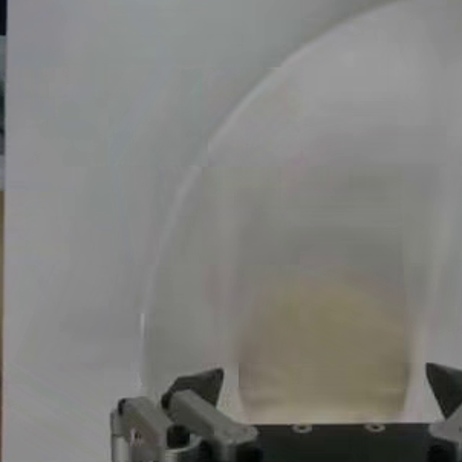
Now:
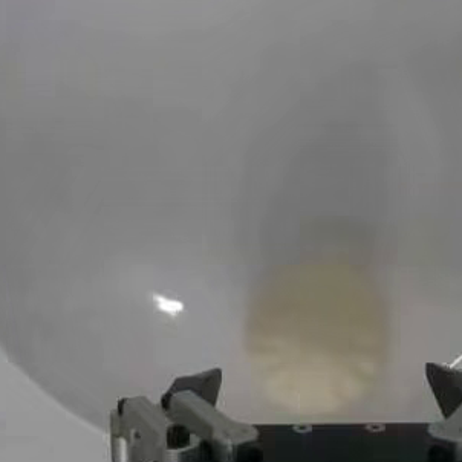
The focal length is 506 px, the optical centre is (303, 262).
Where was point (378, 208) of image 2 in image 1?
out of view
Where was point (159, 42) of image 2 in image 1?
[392, 214]
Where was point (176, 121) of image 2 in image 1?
[398, 295]
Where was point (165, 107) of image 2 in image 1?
[388, 281]
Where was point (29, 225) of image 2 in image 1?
[231, 396]
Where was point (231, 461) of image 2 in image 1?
on the gripper
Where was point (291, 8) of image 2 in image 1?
out of view
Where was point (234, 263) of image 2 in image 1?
hidden
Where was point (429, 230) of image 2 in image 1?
out of view
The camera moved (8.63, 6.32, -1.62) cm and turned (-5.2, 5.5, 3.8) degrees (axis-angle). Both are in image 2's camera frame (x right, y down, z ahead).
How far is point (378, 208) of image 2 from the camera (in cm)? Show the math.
Match in image 1: out of view, so can't triangulate
Estimated depth ≈ 27.7 cm
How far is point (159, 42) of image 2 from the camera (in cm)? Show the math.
Match in image 1: (392, 214)
Lens distortion: small
Without the rotation = (392, 214) rotated by (5.2, -5.5, -3.8) degrees = (339, 164)
Parallax in x = 339 − 159 = 180 px
Pixels from centre = 339 − 303 = 36 px
Depth = (focal length × move right − pixels from centre × move ahead) ÷ parallax = (506 × 8.63 − 36 × (-1.62)) ÷ 180 = (4366.78 − (-58.32)) ÷ 180 = 4425.1 ÷ 180 = 24.6 cm
